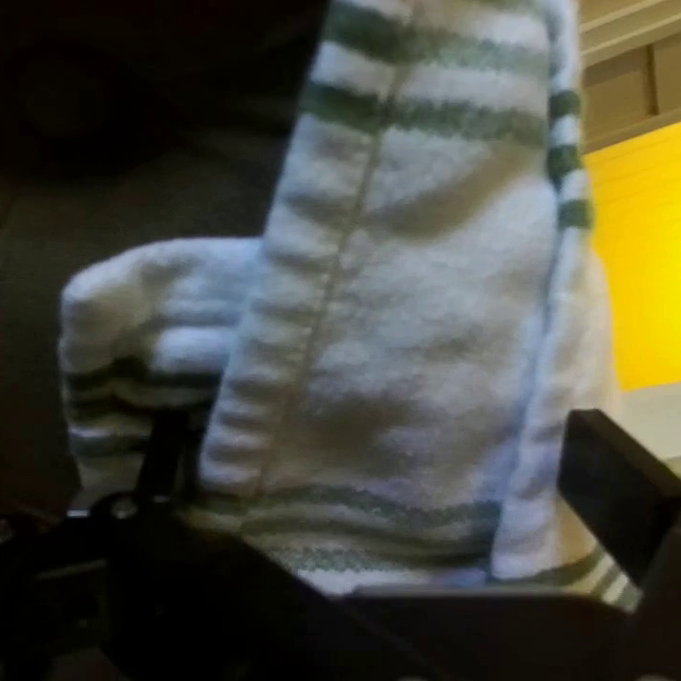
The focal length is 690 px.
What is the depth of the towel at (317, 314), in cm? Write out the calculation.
Real size ≈ 12.1 cm
Opposite edges: (62, 335), (604, 291)
Size in pixels = √((604 - 62)² + (335 - 291)²) = 544 px
Depth = focal length · real size / size in pixels = 690 · 12.1 / 544 = 15.3 cm
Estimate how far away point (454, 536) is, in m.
0.167
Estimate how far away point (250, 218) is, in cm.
14.6
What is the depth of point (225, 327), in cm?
14.4
